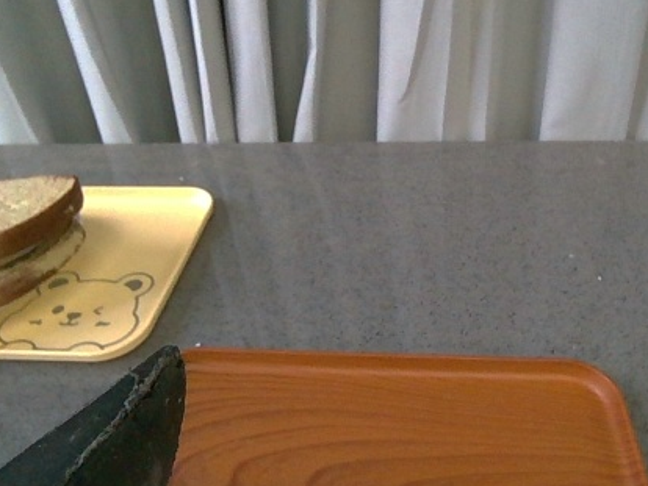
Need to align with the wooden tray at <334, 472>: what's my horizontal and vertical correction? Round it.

left by 4 cm, then down by 23 cm

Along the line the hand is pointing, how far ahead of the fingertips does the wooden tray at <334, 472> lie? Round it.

~16 cm

